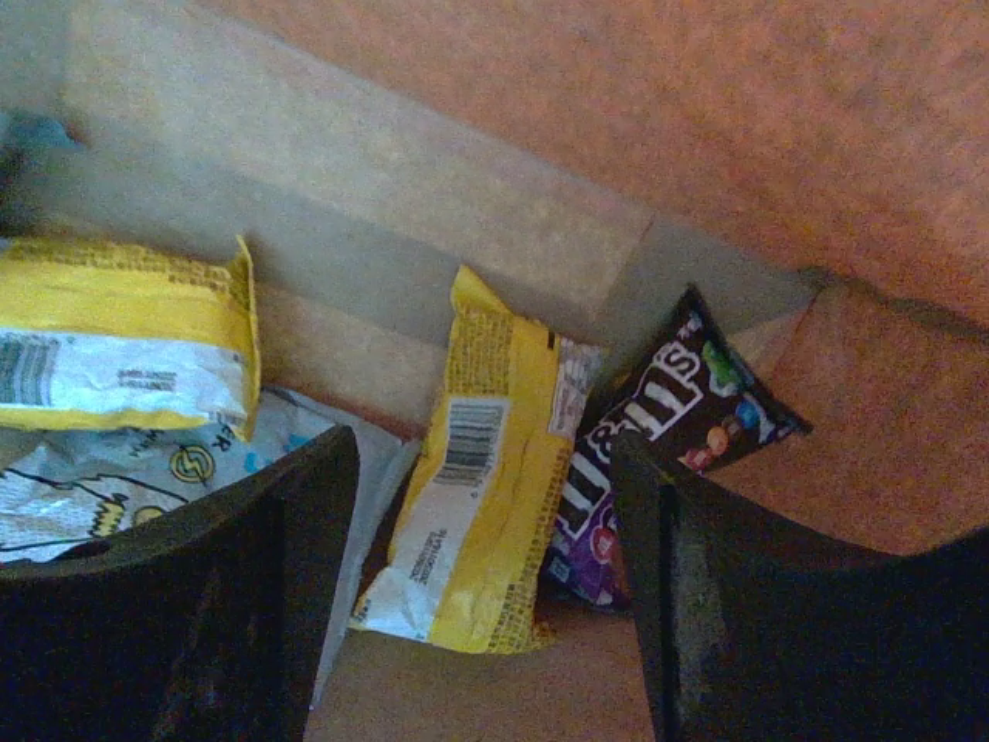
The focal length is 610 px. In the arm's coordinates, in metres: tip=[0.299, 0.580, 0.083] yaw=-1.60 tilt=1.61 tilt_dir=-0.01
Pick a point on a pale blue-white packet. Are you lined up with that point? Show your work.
Pale blue-white packet: at (108, 487)
Going straight down, the gripper lands at: (422, 537)
Offset right in the image ≈ -0.089 m
Offset up in the image ≈ -0.002 m
Image right, in the arm's axes = (cos(yaw), sin(yaw)) = (cos(-1.60), sin(-1.60)) = (-0.029, -1.000)
Image up, in the arm's axes = (-sin(yaw), cos(yaw)) = (1.000, -0.029)
Move = offset right · image right + offset up · image up = -0.089 · (-0.029, -1.000) + (-0.002) · (1.000, -0.029) = (0.001, 0.089) m
Goal = tip + move = (0.299, 0.580) + (0.001, 0.089) = (0.300, 0.669) m
Length of the move = √(0.001² + 0.089²) = 0.089 m
Lined up (within 0.02 m)? 0.089 ≥ 0.02, so no
